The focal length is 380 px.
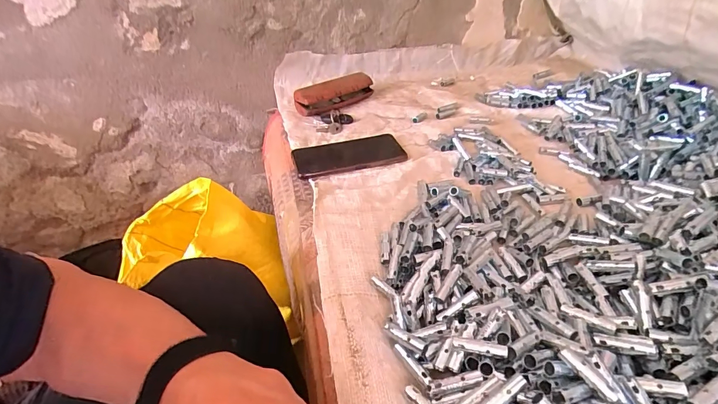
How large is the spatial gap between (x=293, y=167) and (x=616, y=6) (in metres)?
0.635

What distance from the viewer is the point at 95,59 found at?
65.6 cm

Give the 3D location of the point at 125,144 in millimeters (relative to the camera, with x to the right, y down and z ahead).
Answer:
(-473, -116, 765)

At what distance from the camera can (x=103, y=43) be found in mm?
647

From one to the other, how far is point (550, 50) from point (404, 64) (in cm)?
36.5

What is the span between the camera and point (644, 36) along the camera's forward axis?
0.615 metres

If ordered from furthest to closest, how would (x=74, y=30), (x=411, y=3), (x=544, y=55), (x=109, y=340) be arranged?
(x=544, y=55) > (x=411, y=3) > (x=74, y=30) > (x=109, y=340)

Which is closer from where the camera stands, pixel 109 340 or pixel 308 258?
pixel 109 340

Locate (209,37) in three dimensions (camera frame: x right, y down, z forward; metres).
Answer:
(-0.272, -0.298, 0.686)

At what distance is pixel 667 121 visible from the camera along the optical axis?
22.28 inches

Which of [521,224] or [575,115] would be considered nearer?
[521,224]

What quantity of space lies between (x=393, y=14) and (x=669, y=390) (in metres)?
0.707

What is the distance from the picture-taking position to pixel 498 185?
50.4cm

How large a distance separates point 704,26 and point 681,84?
4.17 inches

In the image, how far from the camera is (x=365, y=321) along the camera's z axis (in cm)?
33.7

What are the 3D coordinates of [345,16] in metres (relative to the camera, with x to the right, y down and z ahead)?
(-0.025, -0.356, 0.726)

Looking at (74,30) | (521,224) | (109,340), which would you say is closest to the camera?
(109,340)

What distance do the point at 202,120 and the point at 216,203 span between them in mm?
268

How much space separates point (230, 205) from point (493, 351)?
45.3 centimetres

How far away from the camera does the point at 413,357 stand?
31.2 centimetres

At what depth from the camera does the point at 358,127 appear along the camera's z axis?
2.206 feet

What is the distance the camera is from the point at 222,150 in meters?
0.823

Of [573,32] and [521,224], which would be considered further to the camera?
[573,32]
